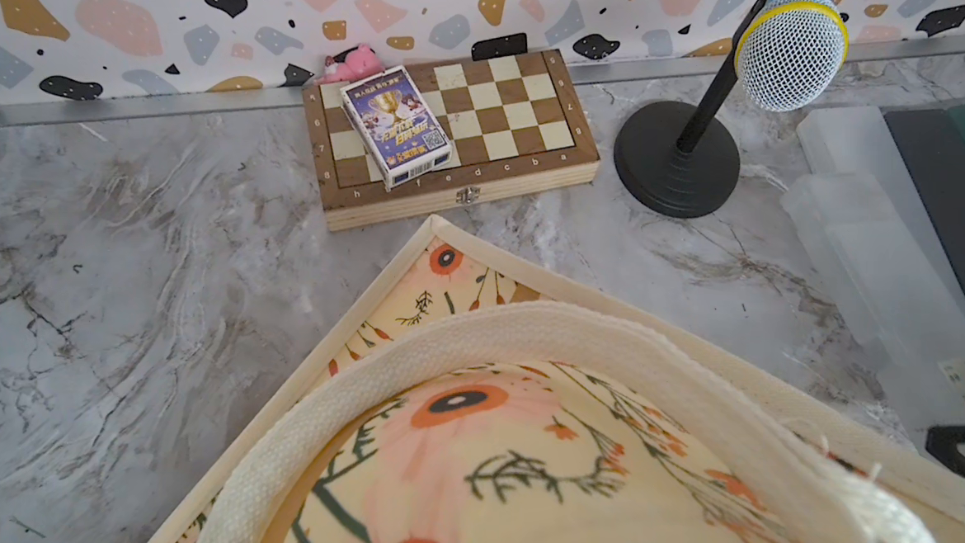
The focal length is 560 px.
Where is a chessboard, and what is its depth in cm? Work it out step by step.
Pixel: (502, 102)
Opposite edges: (436, 63), (464, 204)
Apparent size = √((464 − 436)² + (204 − 63)²) = 144 px
True size ≈ 13.0 cm
Distance = focal length × true size ÷ apparent size = 560 × 13.0 ÷ 144 = 50.6 cm
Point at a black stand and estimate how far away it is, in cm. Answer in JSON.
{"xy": [679, 164], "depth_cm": 50.0}
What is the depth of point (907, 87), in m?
0.581
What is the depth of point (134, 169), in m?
0.471
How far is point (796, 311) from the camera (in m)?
0.477
